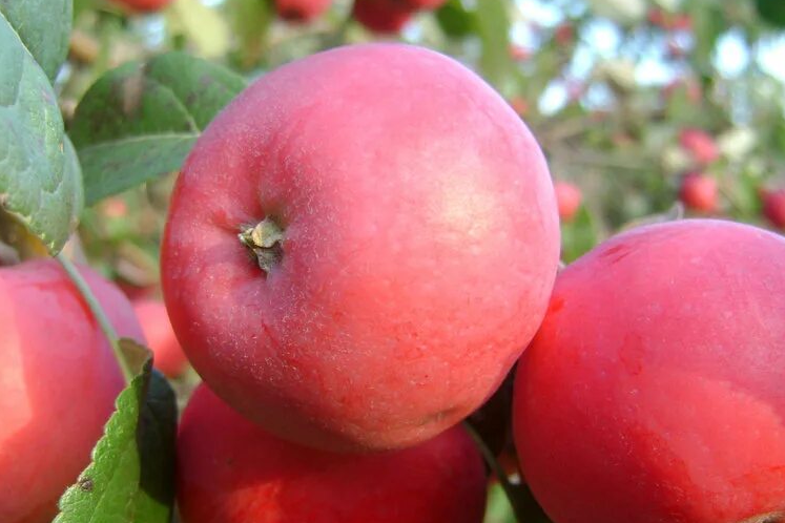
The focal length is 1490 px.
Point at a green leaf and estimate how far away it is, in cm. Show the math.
Location: (146, 119)
Edges: (81, 166), (222, 67)
Size in the image = √((222 − 81)² + (166 − 67)²) = 172 px
Actual size ≈ 2.9 cm
Depth = focal length × actual size / size in the image = 1490 × 2.9 / 172 = 25.1 cm
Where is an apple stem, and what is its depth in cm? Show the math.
Location: (98, 315)
Edges: (62, 255), (132, 378)
Size in the image = √((132 − 62)² + (378 − 255)²) = 142 px
Actual size ≈ 2.1 cm
Depth = focal length × actual size / size in the image = 1490 × 2.1 / 142 = 22.0 cm
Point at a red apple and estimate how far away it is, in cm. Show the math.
Location: (362, 248)
Edges: (254, 419), (468, 70)
Size in the image = √((468 − 254)² + (419 − 70)²) = 409 px
Actual size ≈ 5.1 cm
Depth = focal length × actual size / size in the image = 1490 × 5.1 / 409 = 18.6 cm
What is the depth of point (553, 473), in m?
0.199
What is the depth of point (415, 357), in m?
0.184
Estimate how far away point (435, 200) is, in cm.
18.1
